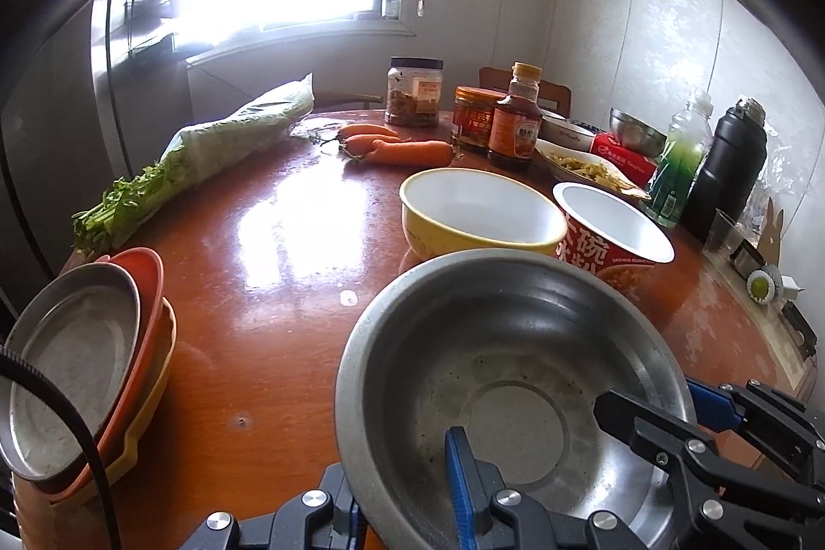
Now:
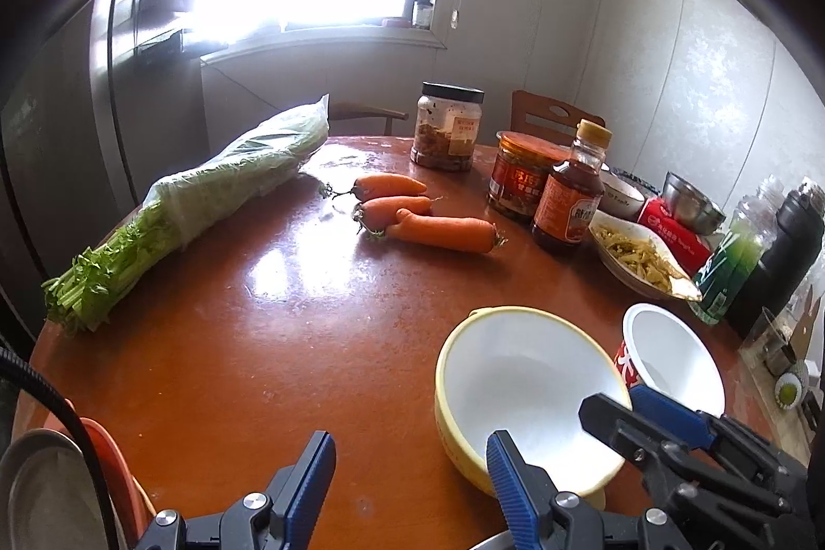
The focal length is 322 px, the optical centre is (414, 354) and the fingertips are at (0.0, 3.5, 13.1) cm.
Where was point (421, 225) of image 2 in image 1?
[392, 148]
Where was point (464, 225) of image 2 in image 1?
[427, 145]
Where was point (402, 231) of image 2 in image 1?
[377, 155]
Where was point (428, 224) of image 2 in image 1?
[398, 147]
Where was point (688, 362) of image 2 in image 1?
[635, 230]
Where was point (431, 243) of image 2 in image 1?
[401, 162]
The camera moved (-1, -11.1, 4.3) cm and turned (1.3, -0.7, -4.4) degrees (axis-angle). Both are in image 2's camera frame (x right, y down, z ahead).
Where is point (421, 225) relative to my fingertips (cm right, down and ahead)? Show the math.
Match in image 1: (392, 148)
Lens distortion: too large to triangulate
Depth ≈ 27.3 cm
Right of the camera ≈ 0.7 cm
Down from the camera ≈ -11.6 cm
Offset = (right, down, depth) - fingertips = (0.7, -11.6, 27.3) - (0.0, 3.5, 13.1) = (0.7, -15.1, 14.2) cm
Between the fingers? no
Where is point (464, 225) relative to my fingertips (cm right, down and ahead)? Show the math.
Match in image 1: (427, 145)
Lens distortion: too large to triangulate
Depth ≈ 26.9 cm
Right of the camera ≈ 4.5 cm
Down from the camera ≈ -11.5 cm
Offset = (right, down, depth) - fingertips = (4.5, -11.5, 26.9) - (0.0, 3.5, 13.1) = (4.5, -15.0, 13.8) cm
Between the fingers? no
